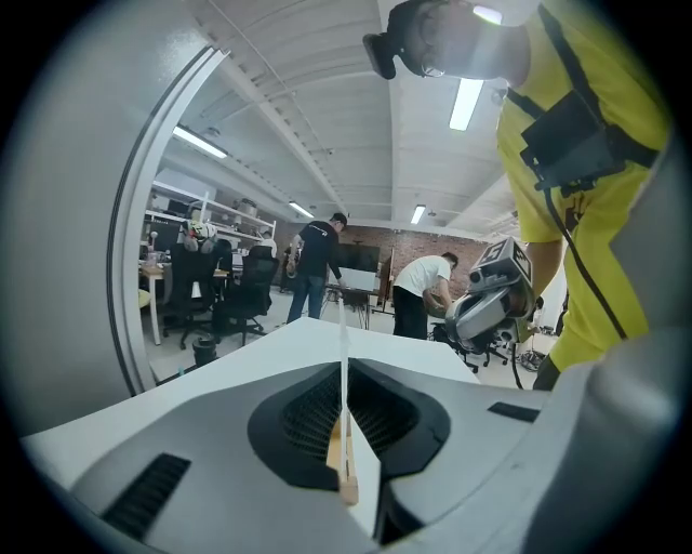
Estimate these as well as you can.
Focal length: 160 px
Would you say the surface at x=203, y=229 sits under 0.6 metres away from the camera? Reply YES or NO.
NO
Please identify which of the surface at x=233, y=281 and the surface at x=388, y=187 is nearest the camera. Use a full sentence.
Out of the surface at x=233, y=281 and the surface at x=388, y=187, closest to the camera is the surface at x=233, y=281.
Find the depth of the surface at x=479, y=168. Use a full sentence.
From the lens, the surface at x=479, y=168 is about 2.00 metres away.
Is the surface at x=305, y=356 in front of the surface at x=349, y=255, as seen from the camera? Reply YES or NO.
YES
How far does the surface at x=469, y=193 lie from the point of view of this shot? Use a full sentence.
Seen from the camera, the surface at x=469, y=193 lies at a depth of 2.82 metres.
